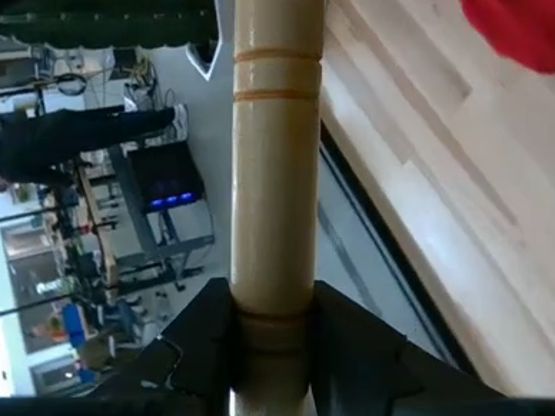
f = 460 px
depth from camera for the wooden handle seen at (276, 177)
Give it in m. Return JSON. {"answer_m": 0.082}
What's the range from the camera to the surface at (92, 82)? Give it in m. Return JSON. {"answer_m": 4.544}
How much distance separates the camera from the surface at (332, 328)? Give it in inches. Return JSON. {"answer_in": 3.1}
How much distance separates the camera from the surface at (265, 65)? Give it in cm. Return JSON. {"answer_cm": 8.1}
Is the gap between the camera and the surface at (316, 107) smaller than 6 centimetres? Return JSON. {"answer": false}
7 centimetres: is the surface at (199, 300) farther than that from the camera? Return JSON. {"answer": true}
